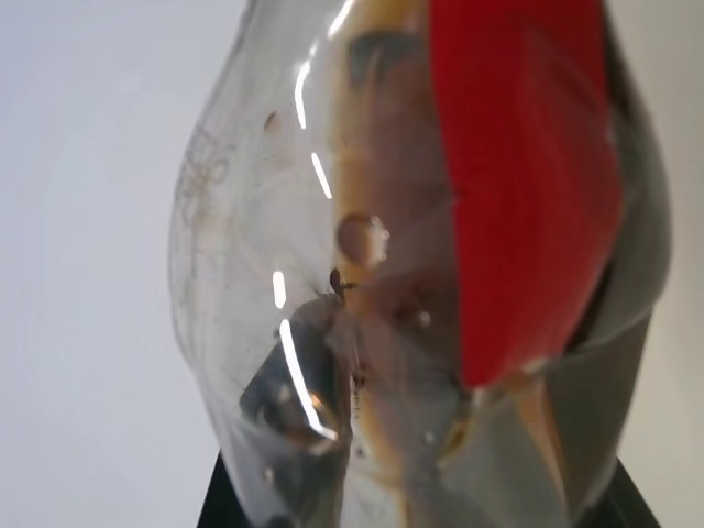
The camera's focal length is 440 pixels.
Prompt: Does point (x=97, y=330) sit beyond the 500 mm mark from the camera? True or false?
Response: false

